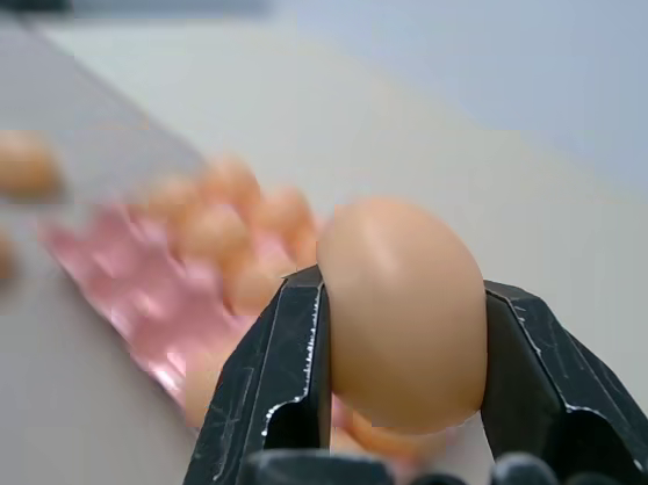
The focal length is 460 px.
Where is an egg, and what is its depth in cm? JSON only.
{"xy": [401, 276], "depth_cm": 8.1}
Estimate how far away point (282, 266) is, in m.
0.250
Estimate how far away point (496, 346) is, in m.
0.079
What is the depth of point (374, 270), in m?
0.082
